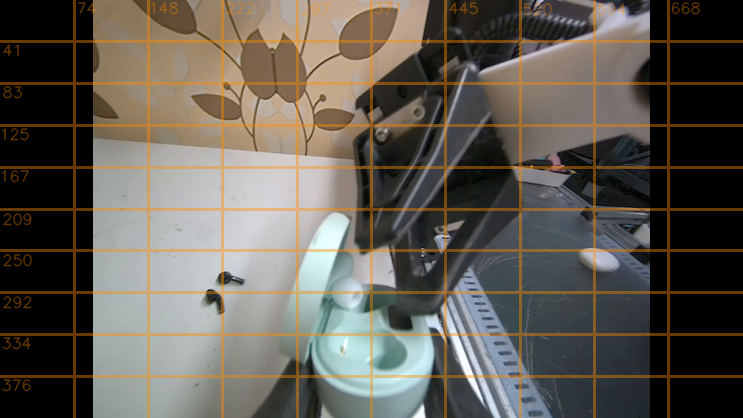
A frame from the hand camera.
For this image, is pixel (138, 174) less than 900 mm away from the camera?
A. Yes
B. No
A. Yes

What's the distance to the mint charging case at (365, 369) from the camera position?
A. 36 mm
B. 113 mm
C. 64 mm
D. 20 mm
C. 64 mm

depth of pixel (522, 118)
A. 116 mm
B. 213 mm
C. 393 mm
A. 116 mm

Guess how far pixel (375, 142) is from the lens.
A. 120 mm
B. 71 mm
A. 120 mm

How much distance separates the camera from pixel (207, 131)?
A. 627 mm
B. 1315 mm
A. 627 mm

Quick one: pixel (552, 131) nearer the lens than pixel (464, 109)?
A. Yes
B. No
B. No

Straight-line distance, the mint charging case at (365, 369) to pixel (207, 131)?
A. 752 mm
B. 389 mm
A. 752 mm

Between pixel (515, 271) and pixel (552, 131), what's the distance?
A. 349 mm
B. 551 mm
A. 349 mm

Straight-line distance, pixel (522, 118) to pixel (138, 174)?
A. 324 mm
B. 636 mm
B. 636 mm

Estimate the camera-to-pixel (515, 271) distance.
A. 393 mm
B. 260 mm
A. 393 mm

